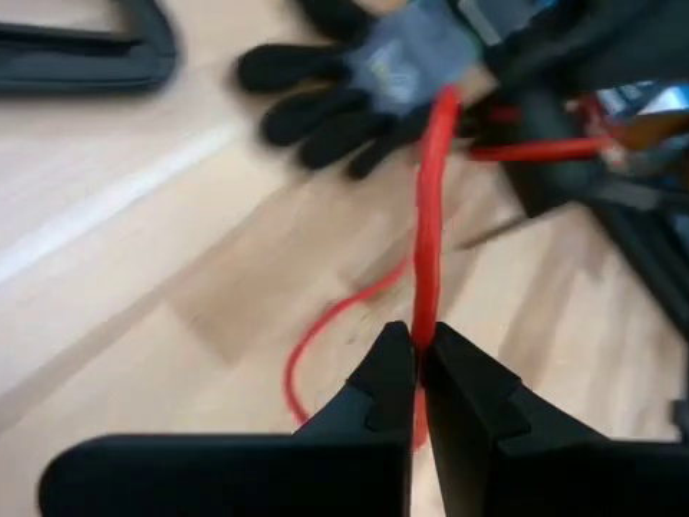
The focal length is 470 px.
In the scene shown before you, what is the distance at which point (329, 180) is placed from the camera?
29.0 centimetres

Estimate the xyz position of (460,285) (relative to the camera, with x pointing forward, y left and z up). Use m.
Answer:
(0.326, -0.082, -0.019)

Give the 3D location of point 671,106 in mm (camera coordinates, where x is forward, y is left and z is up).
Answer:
(1162, -847, 393)

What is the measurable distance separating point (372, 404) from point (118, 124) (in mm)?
215

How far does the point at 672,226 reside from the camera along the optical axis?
0.517m

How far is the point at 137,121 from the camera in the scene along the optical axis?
0.766 feet

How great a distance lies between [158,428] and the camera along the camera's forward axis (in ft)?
0.632

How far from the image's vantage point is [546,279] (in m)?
0.389

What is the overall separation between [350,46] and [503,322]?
222mm

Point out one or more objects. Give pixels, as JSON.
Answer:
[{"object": "thin red wire", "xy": [425, 216]}]

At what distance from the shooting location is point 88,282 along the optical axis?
197 millimetres

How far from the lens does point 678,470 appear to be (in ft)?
0.107

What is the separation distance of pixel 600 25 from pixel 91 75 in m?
0.210

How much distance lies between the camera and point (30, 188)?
19.7cm

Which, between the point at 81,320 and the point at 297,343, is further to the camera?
the point at 297,343

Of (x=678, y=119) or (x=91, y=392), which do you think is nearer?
(x=91, y=392)

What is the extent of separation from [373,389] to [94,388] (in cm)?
15.7

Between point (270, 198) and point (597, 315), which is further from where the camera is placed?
point (597, 315)
